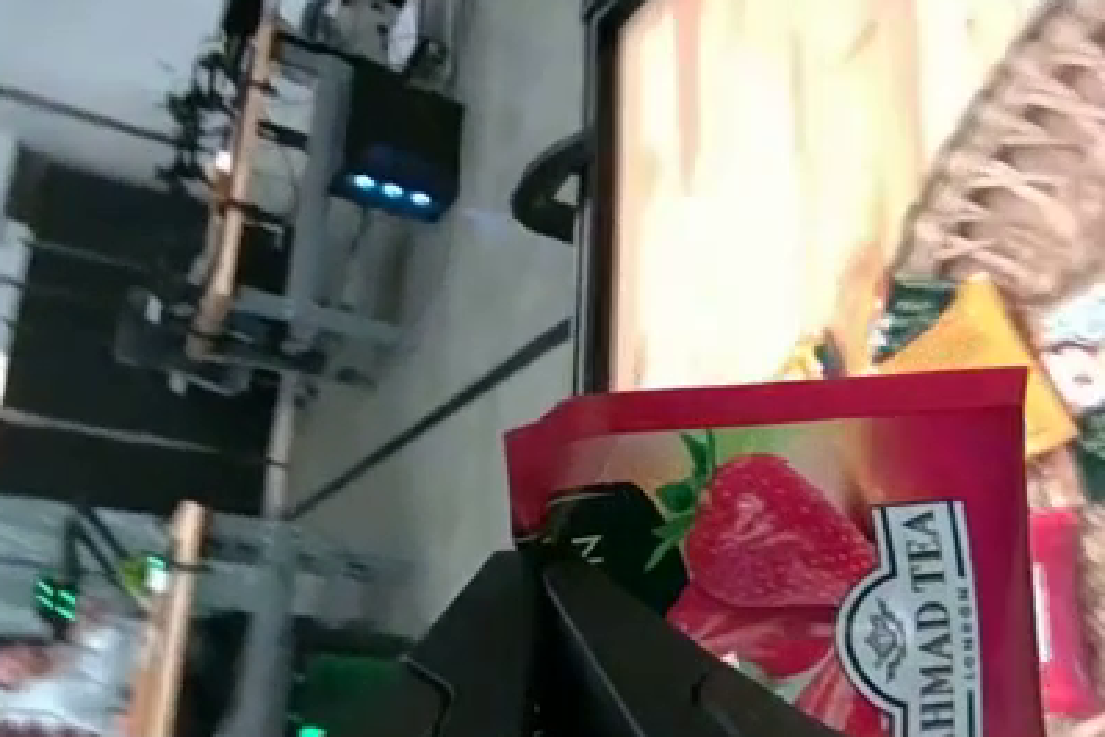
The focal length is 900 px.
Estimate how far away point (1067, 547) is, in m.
0.29
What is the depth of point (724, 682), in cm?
7.0
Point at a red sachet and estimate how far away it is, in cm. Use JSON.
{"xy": [1064, 655], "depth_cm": 28.2}
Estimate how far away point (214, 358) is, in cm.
394.1
